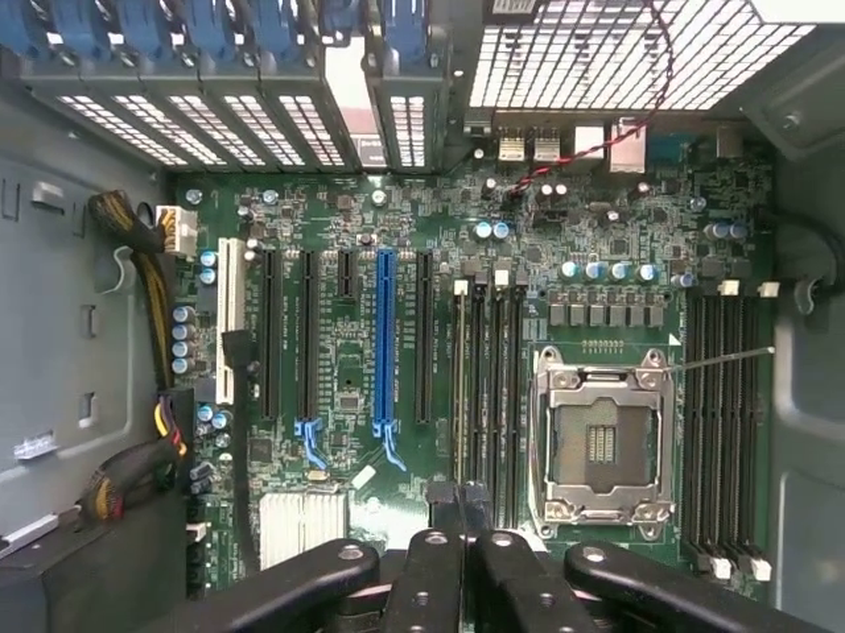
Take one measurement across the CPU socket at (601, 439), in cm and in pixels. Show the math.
Real size ≈ 8.4 cm
Opposite edges: (601, 365), (601, 524)
Size in pixels = 524 - 365 = 159 px
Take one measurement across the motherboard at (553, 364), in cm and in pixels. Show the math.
Real size ≈ 31.9 cm
Opposite edges: (173, 361), (768, 367)
Size in pixels = √((768 - 173)² + (367 - 361)²) = 595 px
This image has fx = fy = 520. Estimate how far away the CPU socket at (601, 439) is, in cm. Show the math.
Distance = focal length · real size / size in pixels = 520 · 8.4 / 159 = 27.5 cm
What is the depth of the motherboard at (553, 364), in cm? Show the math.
Distance = focal length · real size / size in pixels = 520 · 31.9 / 595 = 27.9 cm
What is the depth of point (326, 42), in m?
0.17
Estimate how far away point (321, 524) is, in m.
0.27
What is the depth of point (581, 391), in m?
0.27
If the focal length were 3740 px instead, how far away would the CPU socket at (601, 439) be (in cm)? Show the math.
Distance = focal length · real size / size in pixels = 3740 · 8.4 / 159 = 197.6 cm
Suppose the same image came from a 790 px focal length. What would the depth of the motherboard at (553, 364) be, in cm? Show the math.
Distance = focal length · real size / size in pixels = 790 · 31.9 / 595 = 42.4 cm
